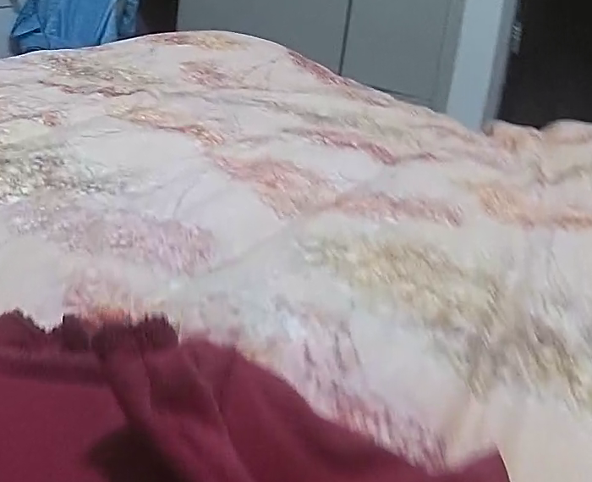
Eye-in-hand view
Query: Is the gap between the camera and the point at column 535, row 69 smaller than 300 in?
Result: yes
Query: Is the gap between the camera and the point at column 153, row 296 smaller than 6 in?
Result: no
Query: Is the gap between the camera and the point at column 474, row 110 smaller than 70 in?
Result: no
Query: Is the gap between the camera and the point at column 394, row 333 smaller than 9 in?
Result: no
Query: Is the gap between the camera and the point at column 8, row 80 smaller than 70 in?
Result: yes
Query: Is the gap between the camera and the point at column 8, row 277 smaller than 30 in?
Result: yes
